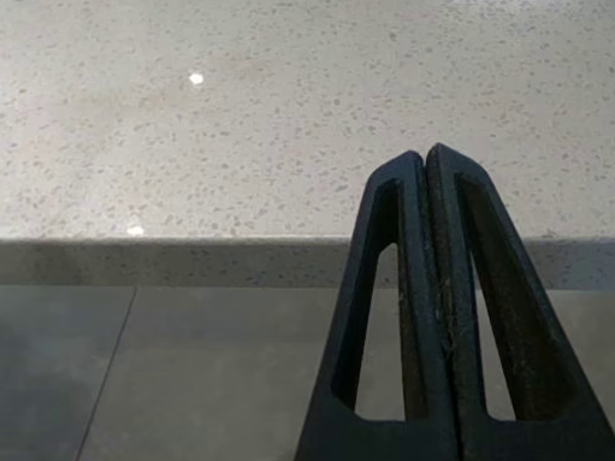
The spot at pixel (270,100) to the spot at pixel (313,177), how far in mm? Digits only.
65
Measure the straight-line distance from the spot at pixel (90,386) to the spot at pixel (98,352). Give it in mm. Digits only.
63
Estimate how far from the lens the spot at pixel (235,439) is. Give it in mm. Digits only.
1175
